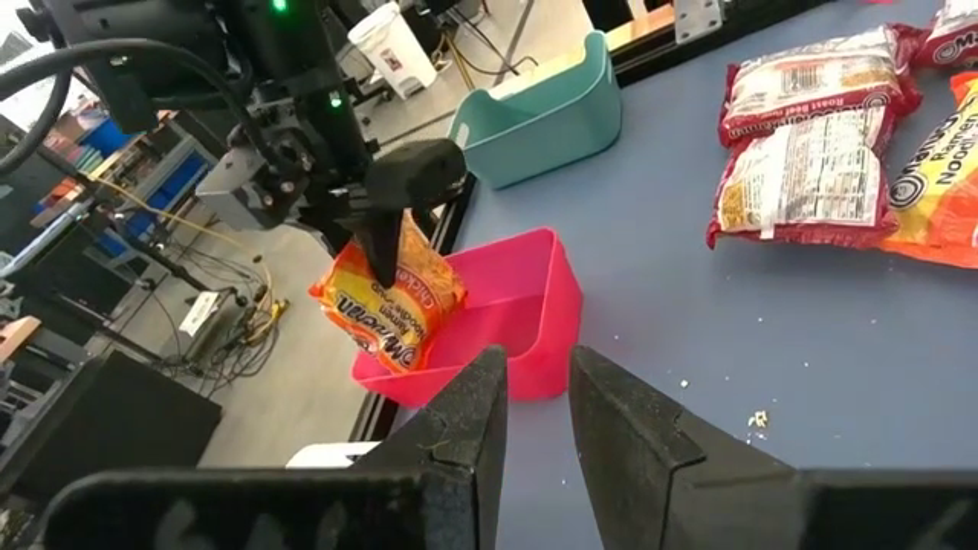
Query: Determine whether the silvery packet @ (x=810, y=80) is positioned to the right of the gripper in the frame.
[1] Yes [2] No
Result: [1]
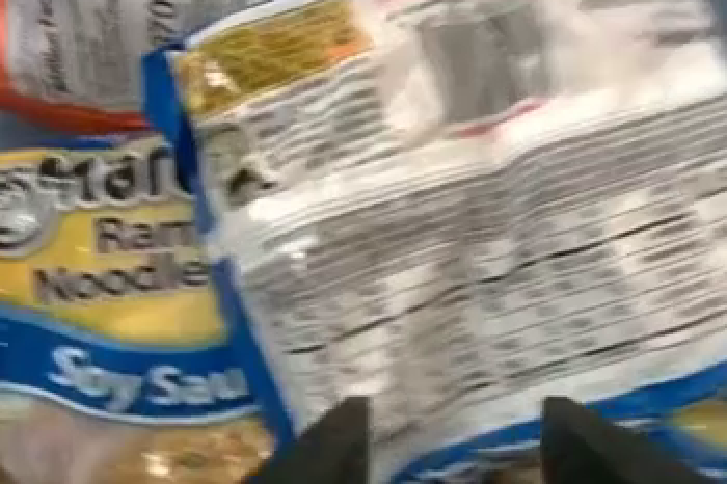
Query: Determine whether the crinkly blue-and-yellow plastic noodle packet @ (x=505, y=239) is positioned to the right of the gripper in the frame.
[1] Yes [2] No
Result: [1]
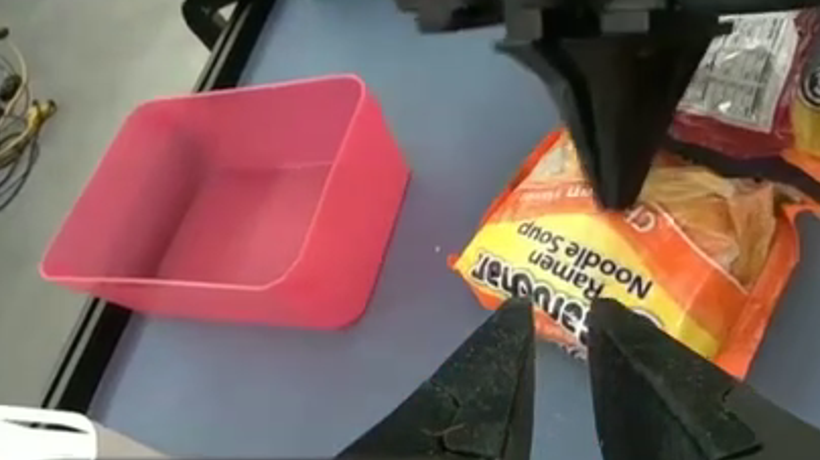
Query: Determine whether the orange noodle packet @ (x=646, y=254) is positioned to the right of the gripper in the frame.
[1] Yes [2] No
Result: [1]
